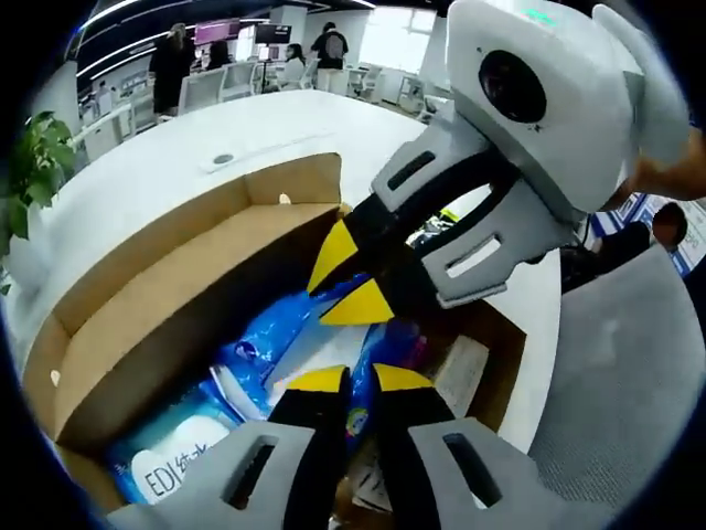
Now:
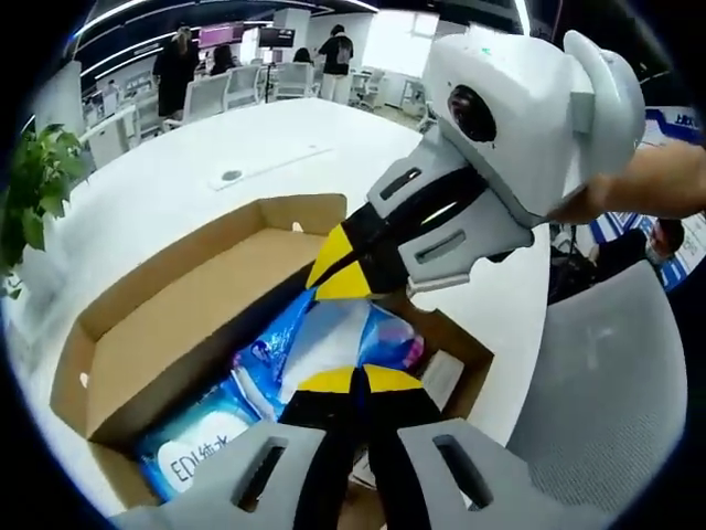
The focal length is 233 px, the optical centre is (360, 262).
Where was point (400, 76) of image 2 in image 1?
[398, 72]
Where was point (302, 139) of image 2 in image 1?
[298, 124]
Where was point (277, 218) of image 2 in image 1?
[267, 192]
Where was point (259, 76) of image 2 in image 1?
[255, 73]
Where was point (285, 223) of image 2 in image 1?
[271, 197]
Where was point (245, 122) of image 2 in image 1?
[240, 111]
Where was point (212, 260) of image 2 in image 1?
[195, 239]
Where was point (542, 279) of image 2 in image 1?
[552, 265]
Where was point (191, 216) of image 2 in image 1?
[178, 199]
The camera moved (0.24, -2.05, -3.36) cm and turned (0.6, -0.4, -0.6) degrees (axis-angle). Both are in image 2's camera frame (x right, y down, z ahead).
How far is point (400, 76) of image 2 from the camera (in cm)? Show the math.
In image 1: (398, 72)
Lens distortion: too large to triangulate
Depth ~ 377.7 cm
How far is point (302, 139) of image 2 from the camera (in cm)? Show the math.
In image 1: (298, 124)
Lens distortion: too large to triangulate
Depth ~ 53.3 cm
